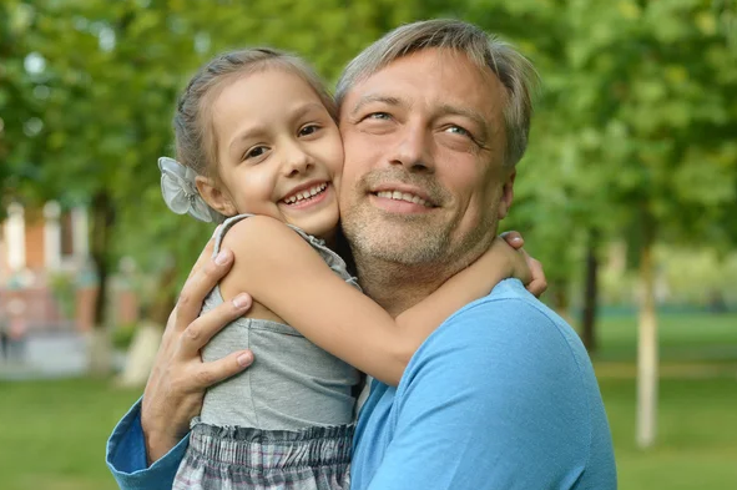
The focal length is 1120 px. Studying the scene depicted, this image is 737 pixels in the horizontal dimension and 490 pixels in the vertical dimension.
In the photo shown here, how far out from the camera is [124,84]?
1424 cm

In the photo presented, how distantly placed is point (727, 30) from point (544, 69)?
88.9 inches

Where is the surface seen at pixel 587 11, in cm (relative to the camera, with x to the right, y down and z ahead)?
(221, -235, 1130)

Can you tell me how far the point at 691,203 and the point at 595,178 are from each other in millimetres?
1786

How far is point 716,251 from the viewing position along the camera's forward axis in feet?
79.4

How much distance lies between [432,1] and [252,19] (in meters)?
2.68

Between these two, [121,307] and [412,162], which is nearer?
[412,162]

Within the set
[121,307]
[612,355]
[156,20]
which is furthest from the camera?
[121,307]

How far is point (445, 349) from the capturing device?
2.14 metres

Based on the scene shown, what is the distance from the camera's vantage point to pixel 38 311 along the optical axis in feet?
140

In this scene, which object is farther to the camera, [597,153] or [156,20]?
[156,20]

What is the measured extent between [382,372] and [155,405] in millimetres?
715

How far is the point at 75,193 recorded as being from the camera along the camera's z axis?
1595cm

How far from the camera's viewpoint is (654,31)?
11.1 metres

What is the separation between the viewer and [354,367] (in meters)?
2.69

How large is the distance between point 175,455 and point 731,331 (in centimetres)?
4511

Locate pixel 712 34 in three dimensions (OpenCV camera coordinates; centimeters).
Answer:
(350, -214, 1139)

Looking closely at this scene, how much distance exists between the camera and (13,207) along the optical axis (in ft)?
65.5

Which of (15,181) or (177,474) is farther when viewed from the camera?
(15,181)

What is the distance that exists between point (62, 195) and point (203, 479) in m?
15.4

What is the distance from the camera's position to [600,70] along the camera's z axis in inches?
451

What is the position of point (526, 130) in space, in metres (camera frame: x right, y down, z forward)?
(0.42, -0.30, 2.94)

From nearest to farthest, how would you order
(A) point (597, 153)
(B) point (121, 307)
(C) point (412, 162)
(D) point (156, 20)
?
(C) point (412, 162) → (A) point (597, 153) → (D) point (156, 20) → (B) point (121, 307)
